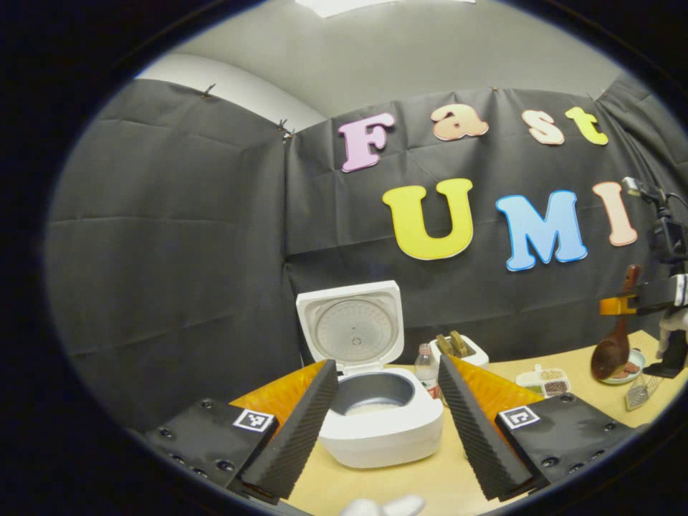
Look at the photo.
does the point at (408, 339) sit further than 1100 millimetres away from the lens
no
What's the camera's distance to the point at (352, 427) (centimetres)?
around 30.1 centimetres
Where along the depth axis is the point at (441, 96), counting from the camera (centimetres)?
around 79.3 centimetres
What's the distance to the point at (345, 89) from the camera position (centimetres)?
around 201.4 centimetres
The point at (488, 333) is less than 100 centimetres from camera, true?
yes
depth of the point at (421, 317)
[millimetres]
around 816 millimetres
